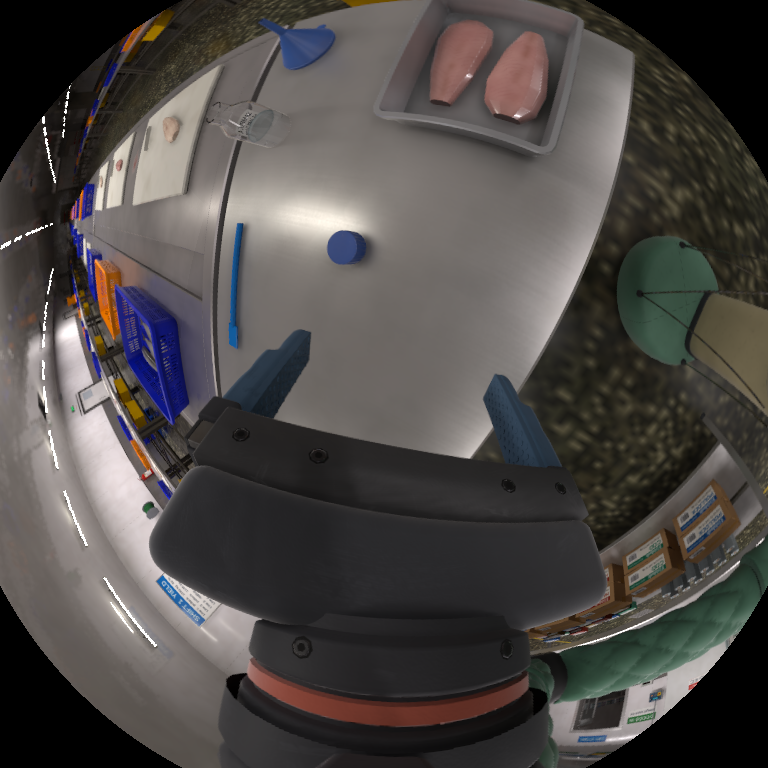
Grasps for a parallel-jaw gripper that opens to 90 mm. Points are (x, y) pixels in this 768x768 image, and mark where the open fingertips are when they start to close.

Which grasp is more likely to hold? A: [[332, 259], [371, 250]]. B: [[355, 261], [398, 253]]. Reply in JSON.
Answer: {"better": "A", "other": "finger_hits_object"}

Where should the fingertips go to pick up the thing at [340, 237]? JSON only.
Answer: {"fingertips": [[348, 271], [352, 224]]}

